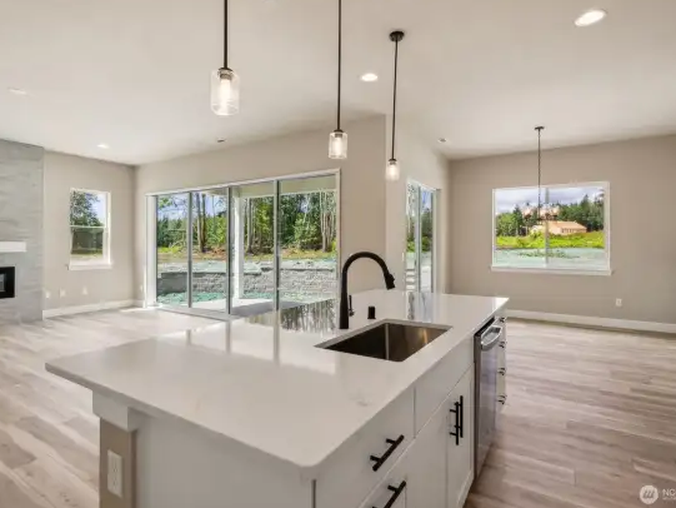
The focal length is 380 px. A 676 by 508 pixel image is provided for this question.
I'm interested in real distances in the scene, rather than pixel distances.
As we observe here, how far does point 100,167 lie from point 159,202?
3.97ft

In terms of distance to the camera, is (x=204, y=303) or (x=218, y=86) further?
(x=204, y=303)

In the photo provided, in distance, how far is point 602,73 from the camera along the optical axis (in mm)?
3567

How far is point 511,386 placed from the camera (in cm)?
353

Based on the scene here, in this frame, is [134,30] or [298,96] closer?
[134,30]

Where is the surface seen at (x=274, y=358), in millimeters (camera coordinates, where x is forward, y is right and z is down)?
(1308, -218, 355)

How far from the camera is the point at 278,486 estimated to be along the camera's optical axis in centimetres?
79

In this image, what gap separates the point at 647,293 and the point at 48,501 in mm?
7108

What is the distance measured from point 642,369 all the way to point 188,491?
4.64 meters

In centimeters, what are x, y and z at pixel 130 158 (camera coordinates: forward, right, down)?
(709, -388, -179)

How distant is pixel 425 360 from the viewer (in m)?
1.30

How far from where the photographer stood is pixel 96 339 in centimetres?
500

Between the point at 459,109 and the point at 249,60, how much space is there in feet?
8.18

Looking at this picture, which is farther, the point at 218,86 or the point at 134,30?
the point at 134,30

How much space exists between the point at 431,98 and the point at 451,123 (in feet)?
3.16

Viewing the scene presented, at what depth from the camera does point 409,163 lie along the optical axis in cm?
522

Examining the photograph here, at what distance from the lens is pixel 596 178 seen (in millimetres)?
5997

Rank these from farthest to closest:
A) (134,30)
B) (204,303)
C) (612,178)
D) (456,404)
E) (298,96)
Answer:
(204,303), (612,178), (298,96), (134,30), (456,404)

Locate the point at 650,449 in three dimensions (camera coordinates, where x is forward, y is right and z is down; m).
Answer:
(2.47, 1.97, 1.23)

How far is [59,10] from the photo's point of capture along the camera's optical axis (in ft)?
8.58

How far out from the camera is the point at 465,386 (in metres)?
1.78

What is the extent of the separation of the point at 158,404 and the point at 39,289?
696 centimetres

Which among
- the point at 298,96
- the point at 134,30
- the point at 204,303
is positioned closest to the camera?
the point at 134,30
